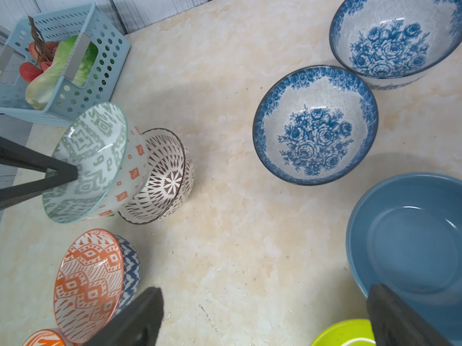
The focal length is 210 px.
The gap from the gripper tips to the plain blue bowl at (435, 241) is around 17.9 cm.
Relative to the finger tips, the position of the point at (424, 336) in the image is lower.
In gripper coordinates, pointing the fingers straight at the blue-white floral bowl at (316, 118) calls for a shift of 6.4 cm to the right and 2.1 cm up.
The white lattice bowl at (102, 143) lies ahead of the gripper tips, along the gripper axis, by 16.2 cm.
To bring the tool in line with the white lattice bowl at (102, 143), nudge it left.
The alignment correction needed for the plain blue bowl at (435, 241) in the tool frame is 15.2 cm to the right and 5.1 cm down.
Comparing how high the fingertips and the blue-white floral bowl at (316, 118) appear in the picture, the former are lower.
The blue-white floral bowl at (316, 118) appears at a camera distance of 25.9 cm.
